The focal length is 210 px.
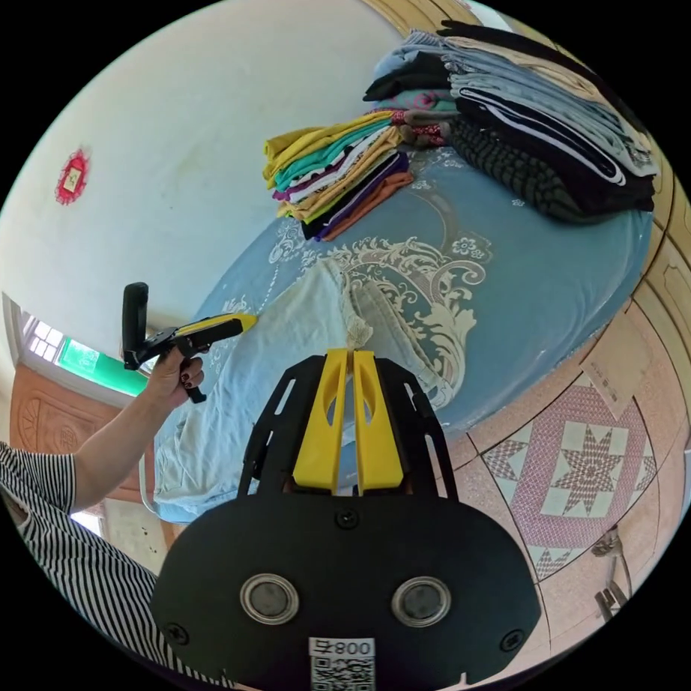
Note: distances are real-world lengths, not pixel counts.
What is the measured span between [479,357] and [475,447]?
0.588 metres

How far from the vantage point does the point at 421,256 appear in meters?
0.337

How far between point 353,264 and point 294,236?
36.1 cm

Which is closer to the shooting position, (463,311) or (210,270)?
(463,311)

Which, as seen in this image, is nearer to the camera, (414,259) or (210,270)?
(414,259)

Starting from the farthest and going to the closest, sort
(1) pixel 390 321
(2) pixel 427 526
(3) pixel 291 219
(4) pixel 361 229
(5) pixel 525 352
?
1. (3) pixel 291 219
2. (4) pixel 361 229
3. (1) pixel 390 321
4. (5) pixel 525 352
5. (2) pixel 427 526

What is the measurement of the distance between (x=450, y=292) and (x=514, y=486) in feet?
2.455

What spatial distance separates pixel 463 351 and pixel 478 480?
2.147 ft

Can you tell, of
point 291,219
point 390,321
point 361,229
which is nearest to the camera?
point 390,321

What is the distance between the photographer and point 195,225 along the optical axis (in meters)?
0.733

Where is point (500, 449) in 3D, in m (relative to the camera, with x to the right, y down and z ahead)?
(0.550, 0.359, 0.561)

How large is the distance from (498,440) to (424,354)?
24.32 inches

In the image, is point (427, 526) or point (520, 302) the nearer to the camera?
point (427, 526)

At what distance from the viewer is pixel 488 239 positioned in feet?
0.897

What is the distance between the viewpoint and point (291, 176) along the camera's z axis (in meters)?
0.378

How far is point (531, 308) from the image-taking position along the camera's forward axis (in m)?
0.208

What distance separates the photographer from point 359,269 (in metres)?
0.408

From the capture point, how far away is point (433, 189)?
15.18 inches

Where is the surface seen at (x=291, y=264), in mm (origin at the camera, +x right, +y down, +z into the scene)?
(-156, -236, 577)

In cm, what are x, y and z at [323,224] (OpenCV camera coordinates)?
(-5.5, -30.4, 47.7)

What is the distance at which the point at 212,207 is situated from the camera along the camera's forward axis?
0.716 meters

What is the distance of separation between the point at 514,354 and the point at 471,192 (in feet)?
1.167

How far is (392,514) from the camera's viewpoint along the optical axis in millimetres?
43
